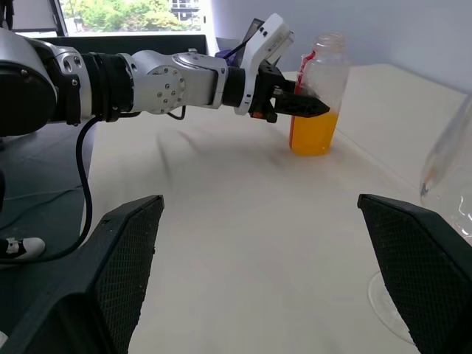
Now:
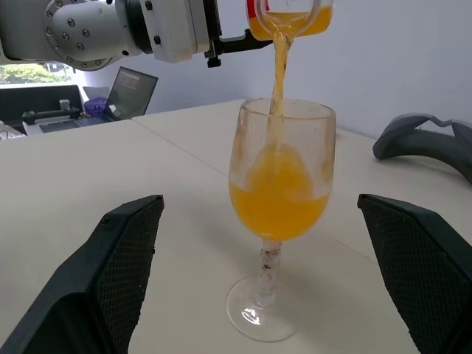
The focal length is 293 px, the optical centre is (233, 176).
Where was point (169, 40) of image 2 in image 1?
moved
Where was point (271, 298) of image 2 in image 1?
hidden
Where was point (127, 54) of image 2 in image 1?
moved
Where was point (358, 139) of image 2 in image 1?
out of view
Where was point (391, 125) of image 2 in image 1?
out of view
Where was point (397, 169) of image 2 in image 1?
out of view
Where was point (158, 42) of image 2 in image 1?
moved
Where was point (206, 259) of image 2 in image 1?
[345, 245]
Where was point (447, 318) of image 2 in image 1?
on the gripper
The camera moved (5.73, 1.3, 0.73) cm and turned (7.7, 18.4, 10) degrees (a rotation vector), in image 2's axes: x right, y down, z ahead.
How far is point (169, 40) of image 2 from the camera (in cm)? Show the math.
In image 1: it moved, so can't triangulate
Estimated depth ≈ 19.1 cm
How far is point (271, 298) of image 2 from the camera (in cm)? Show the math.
In image 1: hidden, so can't triangulate
Estimated depth ≈ 24.5 cm
